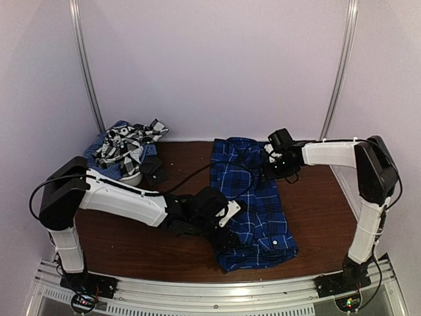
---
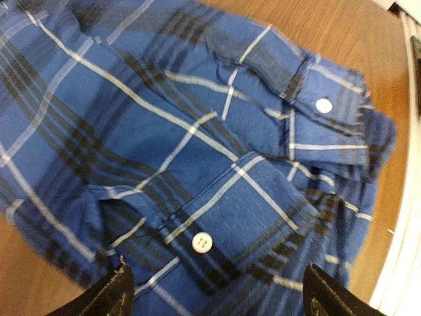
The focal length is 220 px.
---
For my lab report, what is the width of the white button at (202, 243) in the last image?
0.012 m.
